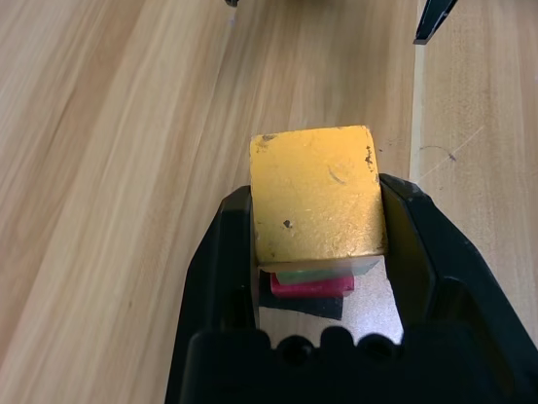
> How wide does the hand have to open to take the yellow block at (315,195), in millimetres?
Approximately 39mm
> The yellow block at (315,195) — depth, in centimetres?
Approximately 11.7cm
